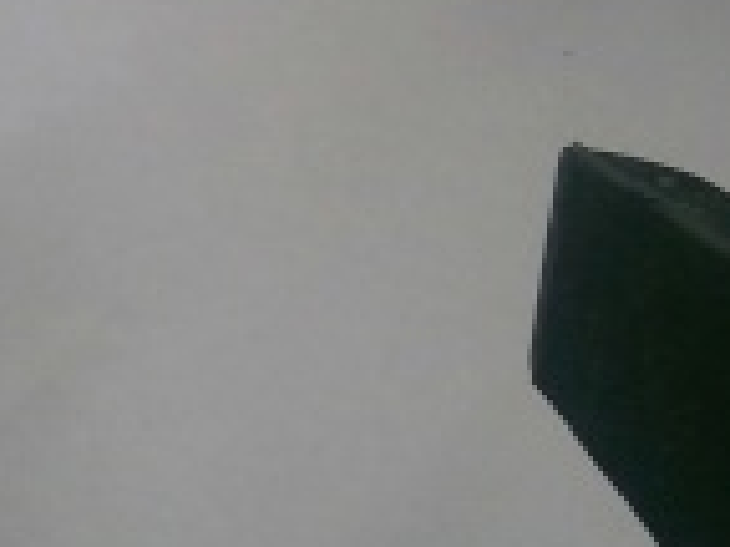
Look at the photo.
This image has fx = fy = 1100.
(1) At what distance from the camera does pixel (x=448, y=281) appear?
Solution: 22.8 cm
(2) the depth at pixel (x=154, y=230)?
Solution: 19.6 cm
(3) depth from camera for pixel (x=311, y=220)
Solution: 21.6 cm
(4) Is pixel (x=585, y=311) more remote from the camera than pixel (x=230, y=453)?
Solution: no
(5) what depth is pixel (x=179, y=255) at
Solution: 19.7 cm
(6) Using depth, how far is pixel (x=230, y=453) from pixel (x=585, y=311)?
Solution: 8.8 cm
